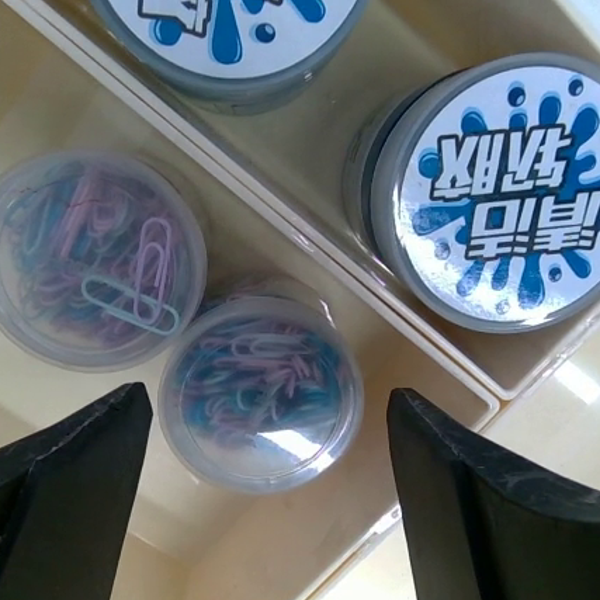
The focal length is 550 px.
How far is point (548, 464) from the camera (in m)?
0.24
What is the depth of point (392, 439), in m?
0.14
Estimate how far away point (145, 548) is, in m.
0.23
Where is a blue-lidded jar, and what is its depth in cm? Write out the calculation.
Position in the image: (500, 184)
Endpoints: (454, 75), (568, 316)
Span in the image = sqrt((568 - 454)^2 + (316 - 75)^2) = 267 px
True span ≈ 6.4 cm
Depth = focal length * true span / span in the image = 550 * 6.4 / 267 = 13.2 cm
